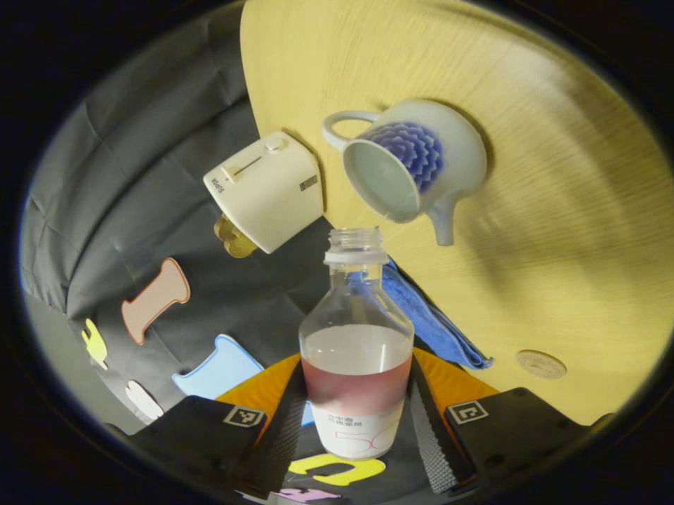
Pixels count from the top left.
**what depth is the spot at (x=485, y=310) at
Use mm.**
Depth: 251 mm.

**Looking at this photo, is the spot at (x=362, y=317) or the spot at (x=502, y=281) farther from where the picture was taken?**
I'd go with the spot at (x=502, y=281).

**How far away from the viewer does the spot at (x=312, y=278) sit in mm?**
Roughly 546 mm from the viewpoint.

